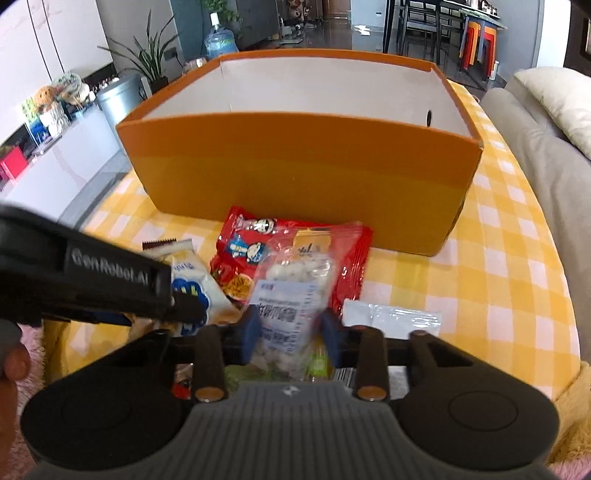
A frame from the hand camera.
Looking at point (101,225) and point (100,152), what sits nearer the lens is point (101,225).
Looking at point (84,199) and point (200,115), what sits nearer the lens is point (200,115).
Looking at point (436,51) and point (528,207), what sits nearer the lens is point (528,207).
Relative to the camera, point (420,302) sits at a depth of eight inches.
